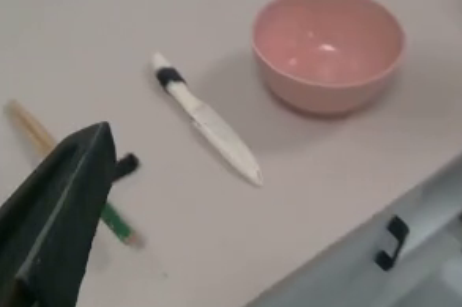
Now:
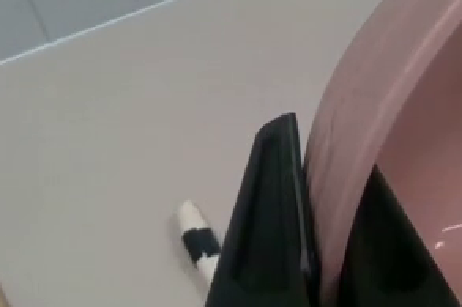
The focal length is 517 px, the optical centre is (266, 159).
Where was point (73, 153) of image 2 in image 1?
[61, 26]
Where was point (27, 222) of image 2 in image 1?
[35, 70]
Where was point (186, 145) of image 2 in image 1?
[150, 20]
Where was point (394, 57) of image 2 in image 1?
moved
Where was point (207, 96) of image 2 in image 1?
out of view
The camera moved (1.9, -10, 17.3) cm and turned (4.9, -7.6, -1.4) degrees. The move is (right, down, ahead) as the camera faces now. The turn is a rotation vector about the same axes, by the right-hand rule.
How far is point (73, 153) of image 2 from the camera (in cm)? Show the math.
Same point in image 1: (61, 26)
Lens distortion: small
Corrected for the turn = (61, 26) rotated by (-4.9, 7.6, 1.4) degrees = (142, 73)
Shift in y = 73 - 153 = -80 px
Pixels from centre = 73 - 159 = -86 px
Depth = (focal length · move down - pixels from centre · move ahead) / shift = (517 · (-10) - (-86) · 17.3) / (-80) = (-5170 - (-1487.8)) / (-80) = -3682.2 / (-80) = 46.0 cm
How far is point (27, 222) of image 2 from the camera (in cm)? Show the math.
Same point in image 1: (35, 70)
Lens distortion: small
Corrected for the turn = (35, 70) rotated by (-4.9, 7.6, 1.4) degrees = (117, 114)
Shift in y = 114 - 222 = -108 px
Pixels from centre = 114 - 159 = -45 px
Depth = (focal length · move down - pixels from centre · move ahead) / shift = (517 · (-10) - (-45) · 17.3) / (-108) = (-5170 - (-778.5)) / (-108) = -4391.5 / (-108) = 40.7 cm
